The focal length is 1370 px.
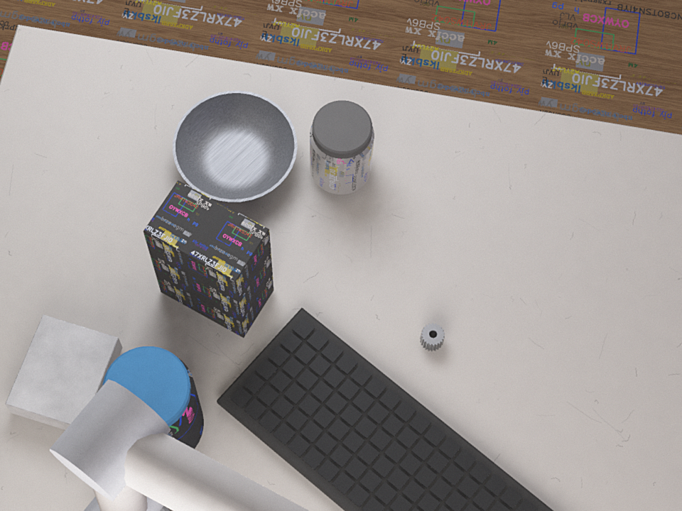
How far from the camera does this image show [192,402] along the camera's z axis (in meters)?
1.255

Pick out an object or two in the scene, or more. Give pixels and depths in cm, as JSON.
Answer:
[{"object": "box", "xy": [61, 372], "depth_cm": 134.8}, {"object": "bowl", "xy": [234, 146], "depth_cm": 147.8}]

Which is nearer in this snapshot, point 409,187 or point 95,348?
point 95,348

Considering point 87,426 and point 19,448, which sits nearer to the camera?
point 87,426

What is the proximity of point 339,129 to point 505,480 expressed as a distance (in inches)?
15.20

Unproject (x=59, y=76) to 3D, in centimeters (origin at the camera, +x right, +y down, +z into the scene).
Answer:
(-31.1, -19.8, 151.1)

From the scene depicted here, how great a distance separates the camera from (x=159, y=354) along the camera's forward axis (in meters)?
1.252

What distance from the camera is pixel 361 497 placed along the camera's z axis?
132.3 cm

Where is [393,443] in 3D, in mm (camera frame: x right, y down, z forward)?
(51, 185, 1344)

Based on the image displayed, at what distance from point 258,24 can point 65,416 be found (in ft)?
3.607

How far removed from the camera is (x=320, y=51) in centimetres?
226.2

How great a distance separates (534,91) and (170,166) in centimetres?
93.4

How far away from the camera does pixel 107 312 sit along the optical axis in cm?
140.8

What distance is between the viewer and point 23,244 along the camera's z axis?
4.706 ft

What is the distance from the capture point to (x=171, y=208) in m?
1.276

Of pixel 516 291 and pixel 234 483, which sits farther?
pixel 516 291

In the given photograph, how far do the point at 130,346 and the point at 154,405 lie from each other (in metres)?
0.173

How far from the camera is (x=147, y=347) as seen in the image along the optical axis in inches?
49.38
